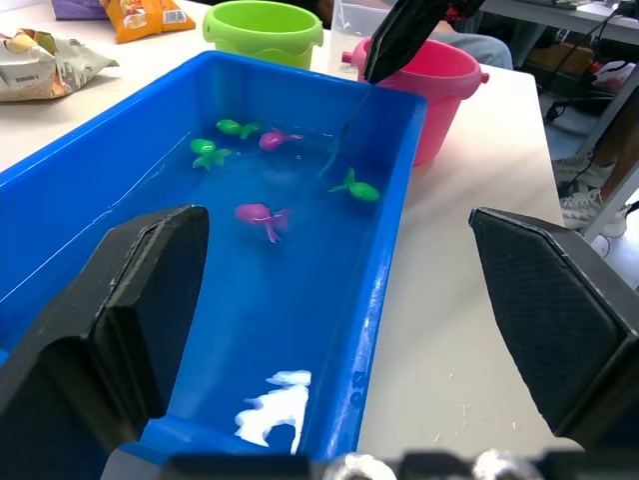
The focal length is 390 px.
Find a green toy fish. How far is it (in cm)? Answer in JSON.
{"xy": [227, 125], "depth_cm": 34.0}
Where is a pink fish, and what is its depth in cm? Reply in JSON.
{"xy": [256, 214], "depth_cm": 25.5}
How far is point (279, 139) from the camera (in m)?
0.333
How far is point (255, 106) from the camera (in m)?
0.333
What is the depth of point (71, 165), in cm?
20.6
